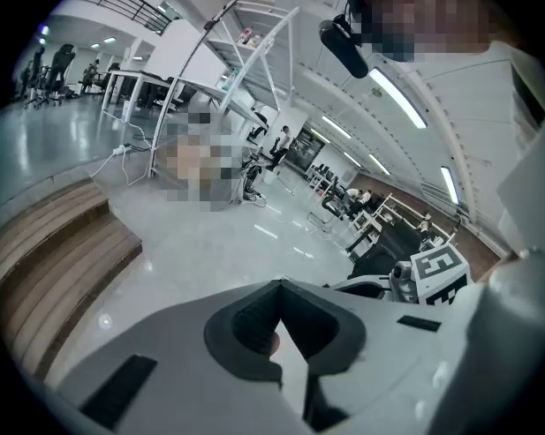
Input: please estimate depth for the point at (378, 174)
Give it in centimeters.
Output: 484.8 centimeters.
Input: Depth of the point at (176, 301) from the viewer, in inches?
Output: 22.1 inches.
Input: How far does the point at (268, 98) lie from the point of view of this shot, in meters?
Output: 1.723 meters.
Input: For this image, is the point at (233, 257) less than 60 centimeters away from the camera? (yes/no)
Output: No.
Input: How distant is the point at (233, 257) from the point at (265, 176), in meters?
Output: 2.346 meters.
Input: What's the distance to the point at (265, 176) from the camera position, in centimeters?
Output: 299.3 centimeters.
